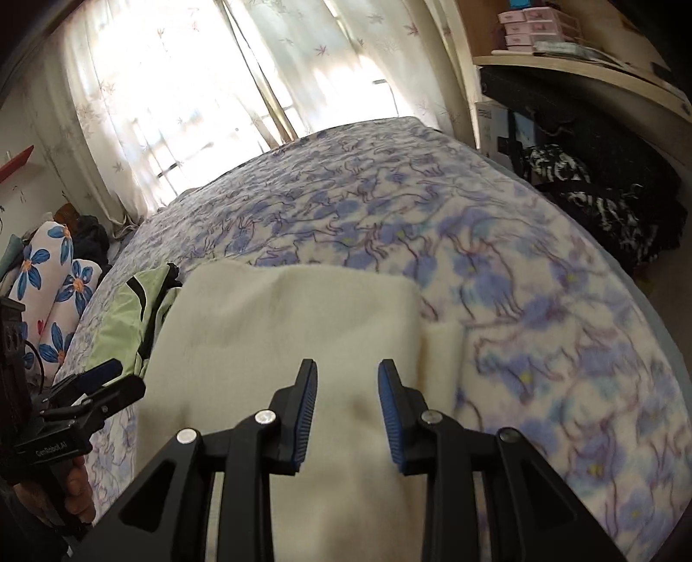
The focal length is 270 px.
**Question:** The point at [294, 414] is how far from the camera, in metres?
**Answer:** 0.08 m

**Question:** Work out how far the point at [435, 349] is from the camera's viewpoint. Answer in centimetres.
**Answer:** 22 cm

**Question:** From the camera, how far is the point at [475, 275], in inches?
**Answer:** 11 in

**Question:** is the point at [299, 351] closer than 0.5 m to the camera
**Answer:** yes

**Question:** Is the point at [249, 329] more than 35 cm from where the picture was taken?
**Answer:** no

